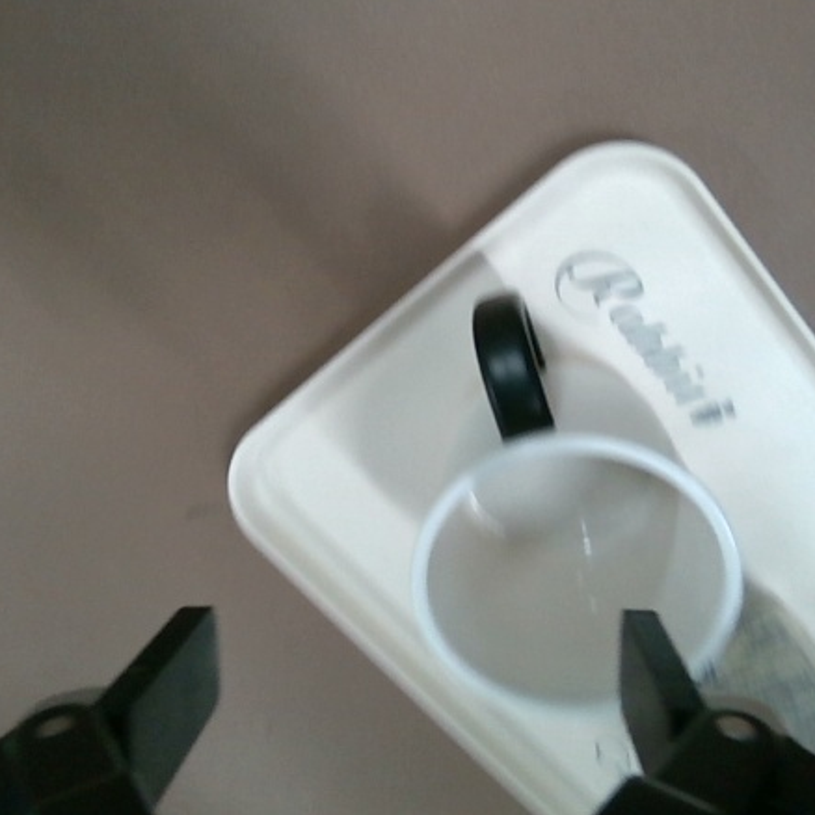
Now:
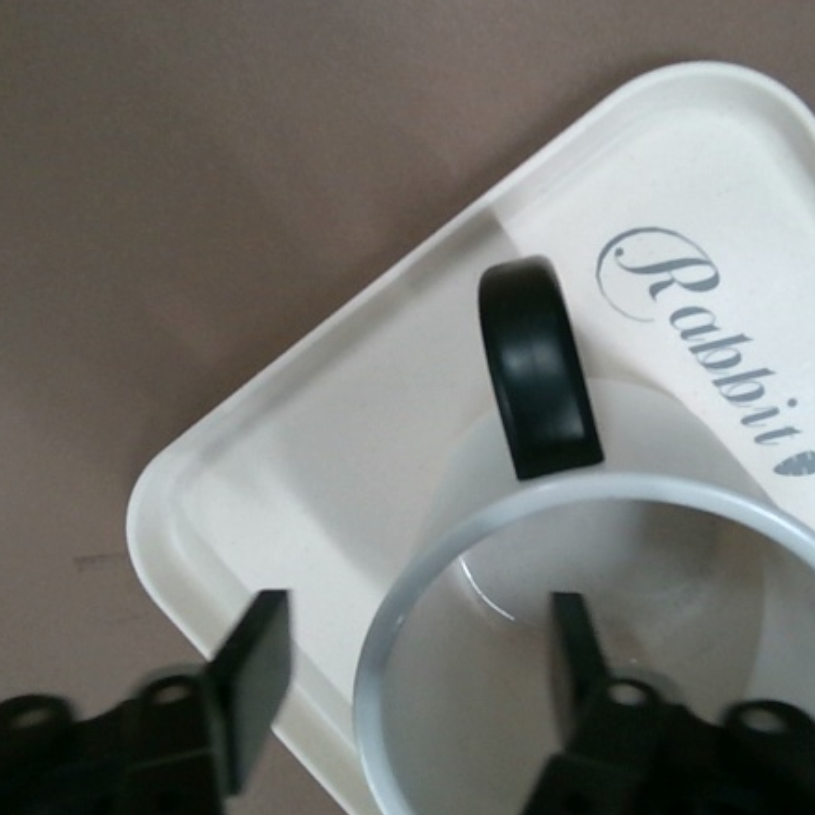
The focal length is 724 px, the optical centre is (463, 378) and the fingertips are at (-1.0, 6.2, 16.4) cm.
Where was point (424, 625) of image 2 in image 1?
[449, 542]
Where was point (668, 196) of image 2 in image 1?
[605, 231]
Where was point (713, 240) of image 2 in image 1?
[638, 261]
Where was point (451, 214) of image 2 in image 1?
[449, 253]
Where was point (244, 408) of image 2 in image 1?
[308, 396]
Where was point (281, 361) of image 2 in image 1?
[333, 364]
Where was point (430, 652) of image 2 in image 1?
[452, 558]
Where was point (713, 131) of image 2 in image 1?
[633, 186]
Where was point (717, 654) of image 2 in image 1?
[647, 555]
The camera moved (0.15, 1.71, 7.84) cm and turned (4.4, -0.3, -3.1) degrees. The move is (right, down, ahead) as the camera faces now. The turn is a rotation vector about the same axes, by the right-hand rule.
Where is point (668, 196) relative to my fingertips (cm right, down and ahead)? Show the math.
Same point in image 1: (605, 231)
Lens distortion: small
Without the rotation = (605, 231) rotated by (-4.4, 0.3, 3.1) degrees = (613, 296)
Parallax in y = 296 - 196 = 100 px
Pixels from centre = 296 - 378 = -82 px
Depth = (focal length * move down - pixels from centre * move ahead) / parallax = (724 * 1.71 - (-82) * 7.84) / 100 = (1238.04 - (-642.88)) / 100 = 1880.92 / 100 = 18.8 cm
Right of the camera = (x - centre x) * depth / focal length = (668 - 463) * 18.8 / 724 = 5.3 cm
Down from the camera = (y - centre y) * depth / focal length = (196 - 378) * 18.8 / 724 = -4.7 cm
Offset = (right, down, depth) - fingertips = (5.3, -4.7, 18.8) - (-1.0, 6.2, 16.4) = (6.3, -10.9, 2.4) cm
Would the fingertips close on that exact spot? no
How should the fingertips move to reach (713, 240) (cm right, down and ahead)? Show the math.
Same point in image 1: (638, 261)
Lens distortion: small
Without the rotation = (638, 261) rotated by (-4.4, 0.3, 3.1) degrees = (645, 327)
Parallax in y = 327 - 240 = 87 px
Pixels from centre = 327 - 378 = -51 px
Depth = (focal length * move down - pixels from centre * move ahead) / parallax = (724 * 1.71 - (-51) * 7.84) / 87 = (1238.04 - (-399.84)) / 87 = 1637.88 / 87 = 18.8 cm
Right of the camera = (x - centre x) * depth / focal length = (713 - 463) * 18.8 / 724 = 6.5 cm
Down from the camera = (y - centre y) * depth / focal length = (240 - 378) * 18.8 / 724 = -3.6 cm
Offset = (right, down, depth) - fingertips = (6.5, -3.6, 18.8) - (-1.0, 6.2, 16.4) = (7.5, -9.8, 2.4) cm
Would the fingertips close on that exact spot? no
